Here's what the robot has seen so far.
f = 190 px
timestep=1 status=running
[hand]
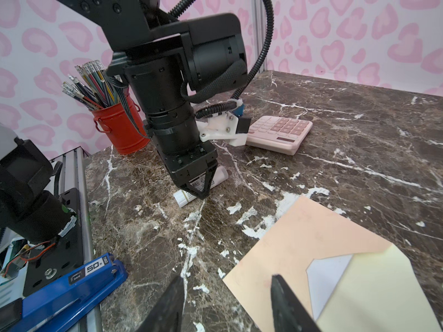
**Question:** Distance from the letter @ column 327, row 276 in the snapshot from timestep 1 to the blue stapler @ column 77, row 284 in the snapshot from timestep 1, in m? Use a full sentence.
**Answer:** The segment joining the blue stapler @ column 77, row 284 in the snapshot from timestep 1 and the letter @ column 327, row 276 in the snapshot from timestep 1 has a length of 0.273 meters.

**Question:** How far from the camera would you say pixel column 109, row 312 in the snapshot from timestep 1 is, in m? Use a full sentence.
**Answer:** The distance between the lens and pixel column 109, row 312 in the snapshot from timestep 1 is 0.220 meters.

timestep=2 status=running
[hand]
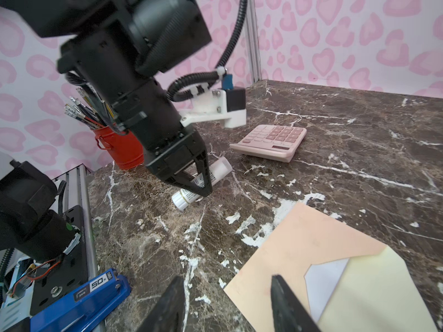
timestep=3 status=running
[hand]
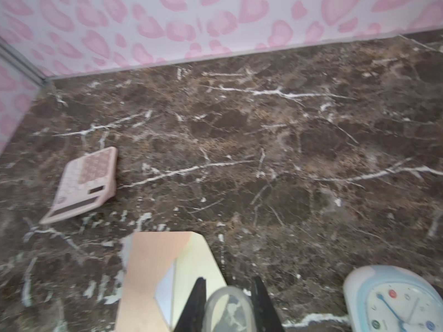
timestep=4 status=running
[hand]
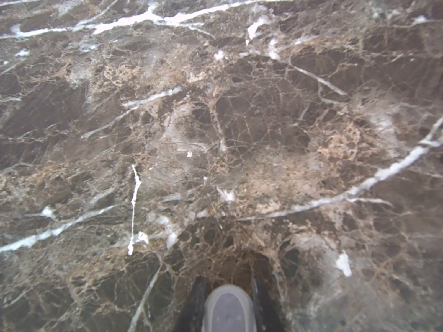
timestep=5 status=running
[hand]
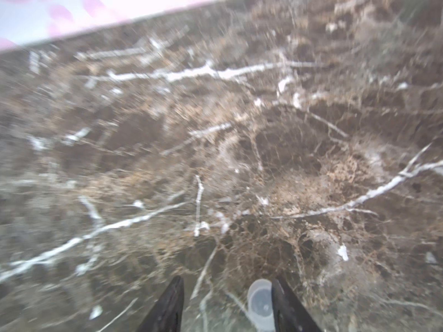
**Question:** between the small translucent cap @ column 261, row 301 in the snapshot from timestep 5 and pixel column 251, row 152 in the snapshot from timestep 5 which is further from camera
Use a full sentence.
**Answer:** As for the small translucent cap @ column 261, row 301 in the snapshot from timestep 5 and pixel column 251, row 152 in the snapshot from timestep 5, the farther away is pixel column 251, row 152 in the snapshot from timestep 5.

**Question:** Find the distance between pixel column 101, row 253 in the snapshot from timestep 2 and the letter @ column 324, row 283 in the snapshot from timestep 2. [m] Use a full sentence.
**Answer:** In the real scene, pixel column 101, row 253 in the snapshot from timestep 2 and the letter @ column 324, row 283 in the snapshot from timestep 2 are separated by 0.328 meters, point to point.

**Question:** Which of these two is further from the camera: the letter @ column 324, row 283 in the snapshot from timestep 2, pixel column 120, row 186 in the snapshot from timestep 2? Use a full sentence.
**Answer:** Comparing the letter @ column 324, row 283 in the snapshot from timestep 2 with pixel column 120, row 186 in the snapshot from timestep 2, the object at greater depth is pixel column 120, row 186 in the snapshot from timestep 2.

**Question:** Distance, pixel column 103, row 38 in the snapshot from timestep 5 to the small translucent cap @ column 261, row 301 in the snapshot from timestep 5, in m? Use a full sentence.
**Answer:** Measured in 3D, the distance from pixel column 103, row 38 in the snapshot from timestep 5 to the small translucent cap @ column 261, row 301 in the snapshot from timestep 5 is 0.371 meters.

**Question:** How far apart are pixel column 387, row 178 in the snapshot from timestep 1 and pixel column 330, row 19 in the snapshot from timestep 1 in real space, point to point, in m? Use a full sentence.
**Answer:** The 3D distance between pixel column 387, row 178 in the snapshot from timestep 1 and pixel column 330, row 19 in the snapshot from timestep 1 comes to 0.486 meters.

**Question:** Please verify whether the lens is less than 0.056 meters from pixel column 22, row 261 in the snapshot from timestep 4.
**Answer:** No

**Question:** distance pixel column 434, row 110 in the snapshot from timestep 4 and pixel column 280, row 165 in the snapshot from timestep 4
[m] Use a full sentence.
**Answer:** The segment joining pixel column 434, row 110 in the snapshot from timestep 4 and pixel column 280, row 165 in the snapshot from timestep 4 has a length of 0.112 meters.

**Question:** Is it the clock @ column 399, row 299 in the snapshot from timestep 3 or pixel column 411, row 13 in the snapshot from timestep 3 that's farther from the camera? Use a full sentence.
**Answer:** Between the clock @ column 399, row 299 in the snapshot from timestep 3 and pixel column 411, row 13 in the snapshot from timestep 3, the one lying at greater depth is pixel column 411, row 13 in the snapshot from timestep 3.

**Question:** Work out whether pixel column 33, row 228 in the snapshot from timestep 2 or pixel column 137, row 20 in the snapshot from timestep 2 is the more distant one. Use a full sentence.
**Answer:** Seen from the camera, of pixel column 33, row 228 in the snapshot from timestep 2 and pixel column 137, row 20 in the snapshot from timestep 2 the further one is pixel column 33, row 228 in the snapshot from timestep 2.

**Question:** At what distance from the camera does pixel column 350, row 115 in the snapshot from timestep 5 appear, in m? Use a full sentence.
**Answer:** By my estimate, pixel column 350, row 115 in the snapshot from timestep 5 is 0.196 meters from the camera.

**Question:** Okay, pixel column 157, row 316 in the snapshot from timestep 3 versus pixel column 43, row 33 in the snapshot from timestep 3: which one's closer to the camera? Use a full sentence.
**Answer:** When pixel column 157, row 316 in the snapshot from timestep 3 and pixel column 43, row 33 in the snapshot from timestep 3 are compared by distance to the camera, the closer is pixel column 157, row 316 in the snapshot from timestep 3.

